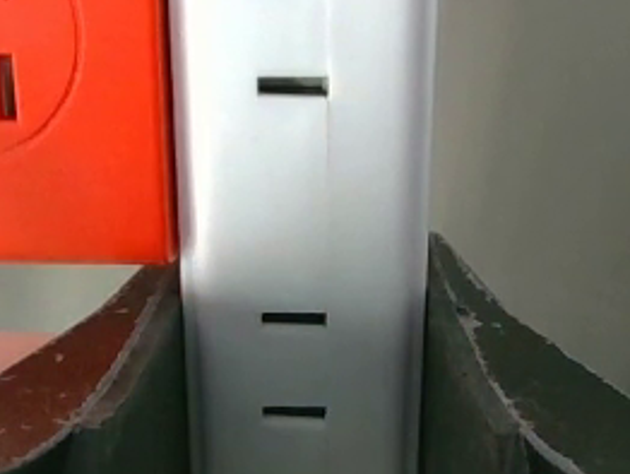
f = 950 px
Along the camera's viewing axis, the point at <145, 1> is four inches out.
Relative to the camera, the point at <496, 458> sits at a depth of three inches.
The depth of the point at <405, 176> is four inches.
Seen from the camera, the point at <453, 436> lies at a depth of four inches.
Given the point at <556, 412> and the point at <503, 102>, the farther one from the lens is the point at <503, 102>.
The range from the camera to the point at <37, 1> is four inches.
